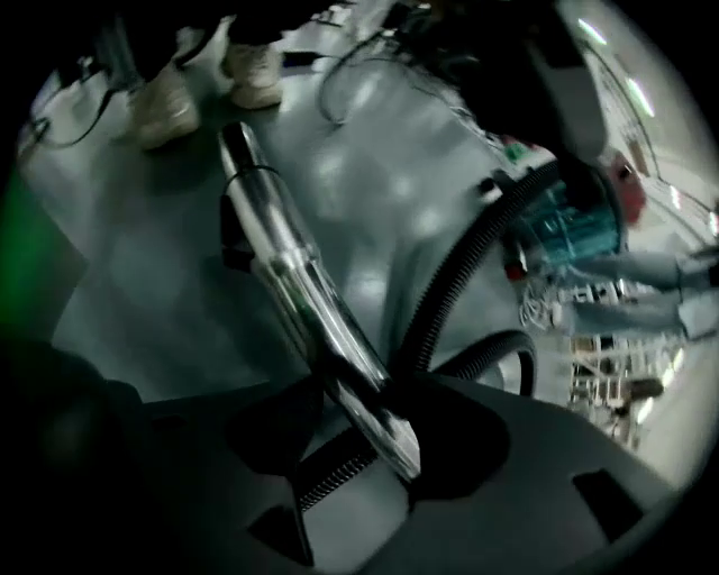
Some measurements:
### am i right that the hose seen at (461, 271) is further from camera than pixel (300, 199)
No

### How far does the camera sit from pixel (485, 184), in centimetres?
40.0

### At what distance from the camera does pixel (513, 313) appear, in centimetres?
36.6

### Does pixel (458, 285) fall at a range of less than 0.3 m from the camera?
Yes

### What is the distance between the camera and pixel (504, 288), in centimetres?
36.4

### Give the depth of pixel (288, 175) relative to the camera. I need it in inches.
7.3

